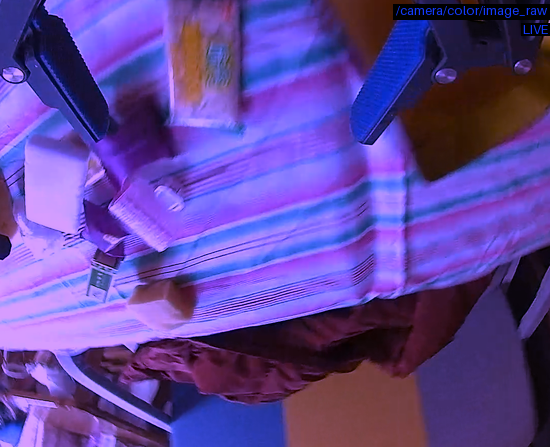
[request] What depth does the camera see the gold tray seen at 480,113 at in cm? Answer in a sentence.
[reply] The depth is 23.2 cm.
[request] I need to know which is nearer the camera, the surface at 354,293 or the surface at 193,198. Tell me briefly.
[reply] Going with the surface at 193,198.
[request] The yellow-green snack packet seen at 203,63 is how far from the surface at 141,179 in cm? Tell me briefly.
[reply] approx 11.3 cm
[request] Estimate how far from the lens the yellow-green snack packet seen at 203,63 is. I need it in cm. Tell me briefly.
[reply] Roughly 18.4 cm.
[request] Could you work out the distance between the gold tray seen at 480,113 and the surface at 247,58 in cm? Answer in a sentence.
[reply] It comes to 21.5 cm.
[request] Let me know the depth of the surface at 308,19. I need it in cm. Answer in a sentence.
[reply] I'd estimate 18.7 cm.
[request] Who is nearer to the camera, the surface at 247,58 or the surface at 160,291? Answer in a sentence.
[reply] The surface at 247,58 is closer to the camera.
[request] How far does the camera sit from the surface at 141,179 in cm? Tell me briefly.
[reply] Maybe 24.4 cm.
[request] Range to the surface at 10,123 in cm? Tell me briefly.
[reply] Roughly 20.3 cm.
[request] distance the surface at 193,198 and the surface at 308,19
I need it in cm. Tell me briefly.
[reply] roughly 18.5 cm
